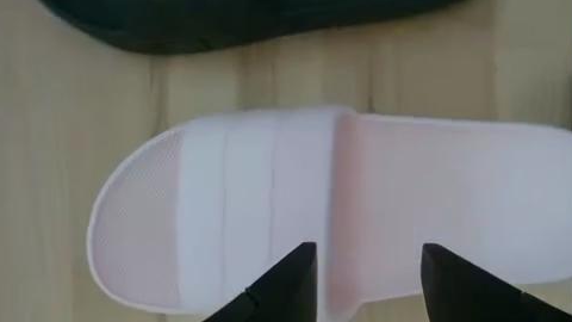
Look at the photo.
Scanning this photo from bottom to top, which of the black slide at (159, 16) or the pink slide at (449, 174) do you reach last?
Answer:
the black slide
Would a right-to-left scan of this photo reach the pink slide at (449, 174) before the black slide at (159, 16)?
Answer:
yes
